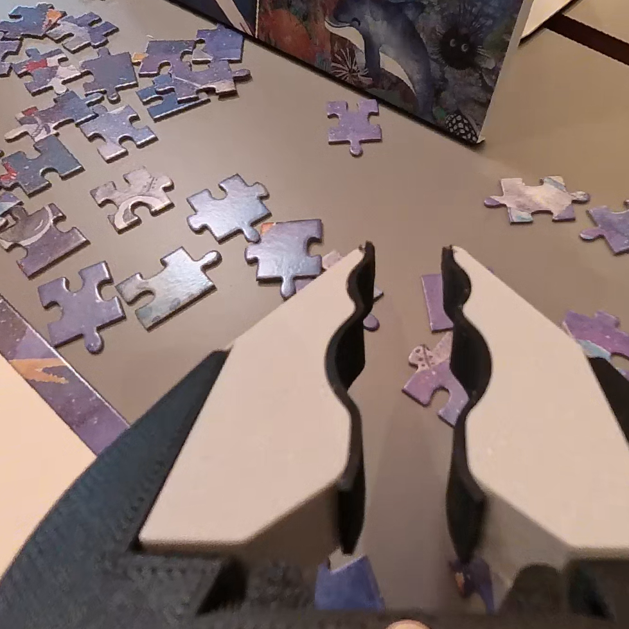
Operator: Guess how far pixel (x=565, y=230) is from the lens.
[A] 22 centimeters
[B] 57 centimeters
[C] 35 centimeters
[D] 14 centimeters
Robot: A
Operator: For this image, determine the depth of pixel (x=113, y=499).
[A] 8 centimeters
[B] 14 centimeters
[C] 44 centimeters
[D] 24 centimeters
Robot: A
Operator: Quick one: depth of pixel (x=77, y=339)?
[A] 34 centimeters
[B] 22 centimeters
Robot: B
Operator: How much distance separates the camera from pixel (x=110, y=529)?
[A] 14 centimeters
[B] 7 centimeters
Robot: B
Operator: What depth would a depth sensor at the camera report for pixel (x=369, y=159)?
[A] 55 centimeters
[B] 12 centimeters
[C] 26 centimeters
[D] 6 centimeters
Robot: C
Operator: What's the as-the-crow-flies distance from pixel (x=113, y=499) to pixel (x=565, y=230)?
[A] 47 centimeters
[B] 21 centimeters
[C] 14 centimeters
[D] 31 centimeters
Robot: B
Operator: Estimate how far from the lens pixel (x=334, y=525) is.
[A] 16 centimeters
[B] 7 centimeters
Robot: B
